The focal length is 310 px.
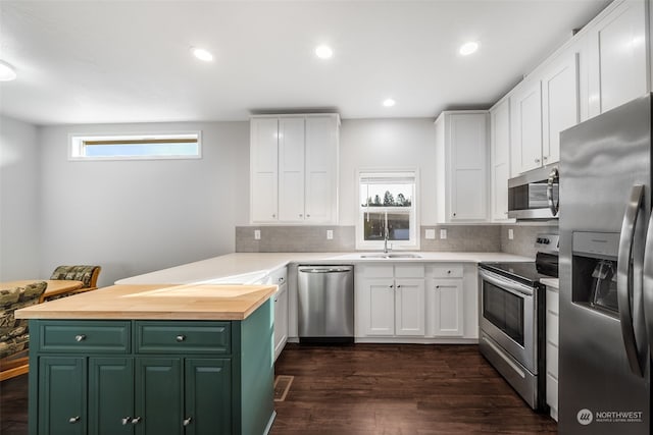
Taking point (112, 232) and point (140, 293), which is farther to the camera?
point (112, 232)

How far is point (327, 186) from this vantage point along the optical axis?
3.55m

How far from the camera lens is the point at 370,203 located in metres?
3.95

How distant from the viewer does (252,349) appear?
1567mm

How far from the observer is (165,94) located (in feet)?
10.3

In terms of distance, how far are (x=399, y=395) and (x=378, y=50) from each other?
8.57 feet

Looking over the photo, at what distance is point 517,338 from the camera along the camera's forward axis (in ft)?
7.46

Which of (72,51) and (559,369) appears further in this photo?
(72,51)

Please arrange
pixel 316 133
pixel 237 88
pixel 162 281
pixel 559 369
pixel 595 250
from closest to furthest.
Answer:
pixel 595 250, pixel 559 369, pixel 162 281, pixel 237 88, pixel 316 133

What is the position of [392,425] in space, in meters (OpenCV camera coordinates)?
(0.42, 1.33, 1.96)

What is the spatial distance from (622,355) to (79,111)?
506 cm

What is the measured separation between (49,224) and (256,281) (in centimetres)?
361

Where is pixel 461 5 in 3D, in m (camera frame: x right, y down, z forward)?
(0.82, -1.28, 1.85)

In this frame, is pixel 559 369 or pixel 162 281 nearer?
pixel 559 369

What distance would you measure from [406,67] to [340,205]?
1805mm

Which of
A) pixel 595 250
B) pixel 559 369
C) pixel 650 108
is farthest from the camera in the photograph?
pixel 559 369

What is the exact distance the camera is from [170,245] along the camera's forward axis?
4035mm

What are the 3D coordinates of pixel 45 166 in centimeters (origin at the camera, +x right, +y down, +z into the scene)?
(-375, -68, 408)

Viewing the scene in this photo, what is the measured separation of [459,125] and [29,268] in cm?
564

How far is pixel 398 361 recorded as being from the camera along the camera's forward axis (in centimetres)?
287

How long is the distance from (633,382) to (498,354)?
1636 millimetres

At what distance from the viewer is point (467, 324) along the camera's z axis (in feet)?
10.4

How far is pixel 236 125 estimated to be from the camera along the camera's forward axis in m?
4.02
